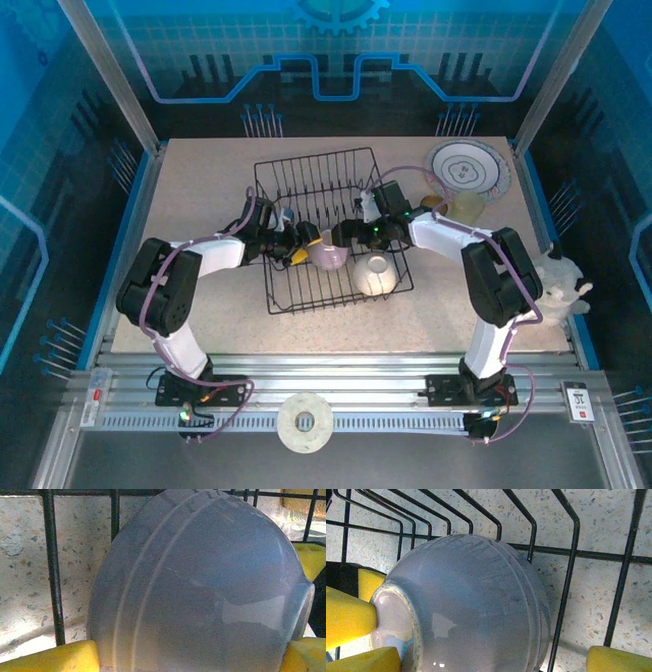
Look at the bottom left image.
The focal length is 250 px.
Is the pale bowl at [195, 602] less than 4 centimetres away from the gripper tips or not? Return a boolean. True
